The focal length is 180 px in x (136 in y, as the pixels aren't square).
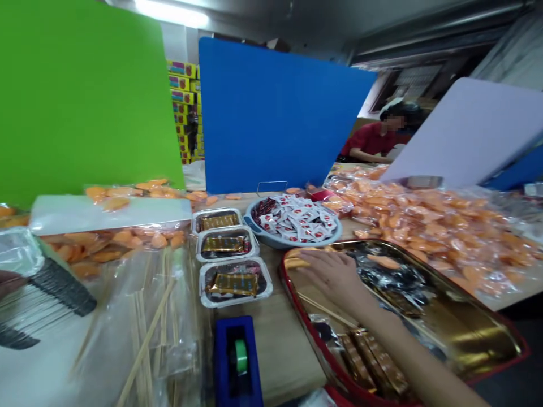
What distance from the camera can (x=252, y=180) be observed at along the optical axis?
79.4 cm

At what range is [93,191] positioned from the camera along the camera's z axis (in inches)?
16.62

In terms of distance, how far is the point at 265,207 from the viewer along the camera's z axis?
595 millimetres

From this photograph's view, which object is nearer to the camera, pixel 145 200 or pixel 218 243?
pixel 218 243

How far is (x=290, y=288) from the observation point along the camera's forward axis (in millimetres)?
390

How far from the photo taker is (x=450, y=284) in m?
0.48

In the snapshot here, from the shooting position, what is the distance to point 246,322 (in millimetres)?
287

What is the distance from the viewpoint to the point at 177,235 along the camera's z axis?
0.48m

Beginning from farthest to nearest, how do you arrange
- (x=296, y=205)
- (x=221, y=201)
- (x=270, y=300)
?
(x=221, y=201) > (x=296, y=205) > (x=270, y=300)

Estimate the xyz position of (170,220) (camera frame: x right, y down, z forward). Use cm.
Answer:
(-28.0, 6.3, 45.6)

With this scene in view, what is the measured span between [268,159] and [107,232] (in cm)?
63.1

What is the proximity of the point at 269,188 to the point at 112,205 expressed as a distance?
61.5 cm

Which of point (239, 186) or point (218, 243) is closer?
point (218, 243)

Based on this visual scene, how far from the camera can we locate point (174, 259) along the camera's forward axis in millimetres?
383

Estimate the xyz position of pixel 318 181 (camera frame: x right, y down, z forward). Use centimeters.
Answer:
(23.5, -15.5, 95.4)

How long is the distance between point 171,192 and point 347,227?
68.0 centimetres

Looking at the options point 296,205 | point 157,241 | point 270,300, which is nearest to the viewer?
point 270,300

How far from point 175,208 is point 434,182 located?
3.385 feet

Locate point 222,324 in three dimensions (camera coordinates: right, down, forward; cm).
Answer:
(-8.0, 25.7, 27.6)

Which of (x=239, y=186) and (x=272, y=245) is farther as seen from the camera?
(x=239, y=186)

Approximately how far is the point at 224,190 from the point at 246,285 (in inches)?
21.58

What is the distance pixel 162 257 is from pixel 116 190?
1.007 feet

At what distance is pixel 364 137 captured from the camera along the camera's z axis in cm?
170.5
